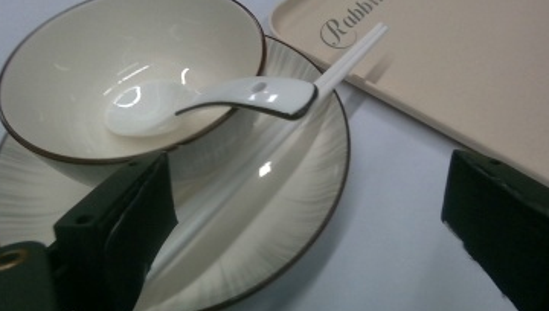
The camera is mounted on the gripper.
- direct distance the white ceramic spoon at pixel column 203, row 101–the spot at pixel column 191, row 262: 3 in
- the ribbed plate at pixel column 287, row 192 distance from lens: 7 in
- nearer of the cream bowl at pixel column 104, row 70 and the white ceramic spoon at pixel column 203, row 101: the white ceramic spoon
- the spot at pixel column 452, row 87 depth: 9 in
- estimated depth of the spot at pixel column 449, row 49: 10 in
